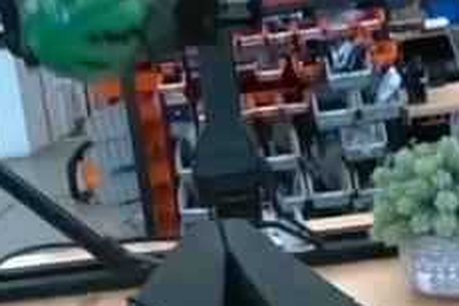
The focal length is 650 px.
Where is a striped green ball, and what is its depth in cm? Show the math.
Location: (86, 0)
Edge pixels: (26, 3), (144, 29)
Size in the image = sqrt((144 - 26)**2 + (29 - 3)**2) = 121 px
Real size ~ 5.8 cm
Distance from the camera = focal length * real size / size in the image = 650 * 5.8 / 121 = 31.2 cm
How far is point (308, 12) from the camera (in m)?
2.14
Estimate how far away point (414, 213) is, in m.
0.58
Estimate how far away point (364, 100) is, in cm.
216.4
